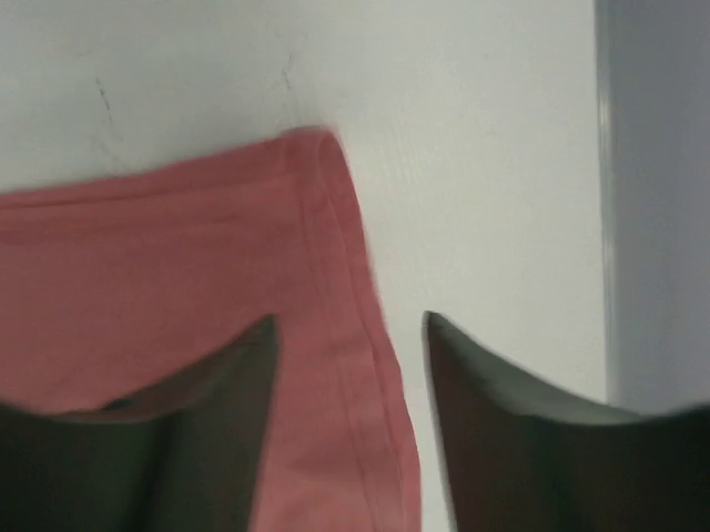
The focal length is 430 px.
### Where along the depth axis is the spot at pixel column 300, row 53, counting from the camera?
22.9 centimetres

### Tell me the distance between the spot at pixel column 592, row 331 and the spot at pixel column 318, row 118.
26.8 centimetres

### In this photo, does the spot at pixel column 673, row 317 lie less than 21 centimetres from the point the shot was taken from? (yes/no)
no

